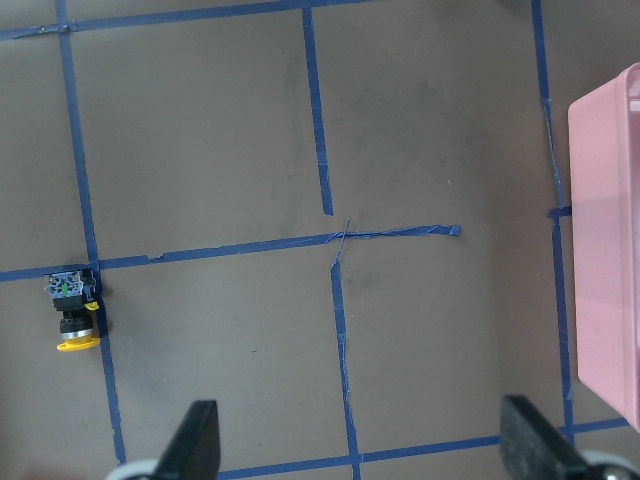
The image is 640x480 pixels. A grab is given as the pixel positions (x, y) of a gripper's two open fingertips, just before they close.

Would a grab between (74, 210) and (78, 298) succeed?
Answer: No

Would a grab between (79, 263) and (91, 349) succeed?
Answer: Yes

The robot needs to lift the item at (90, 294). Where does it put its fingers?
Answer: [[45, 283], [109, 328]]

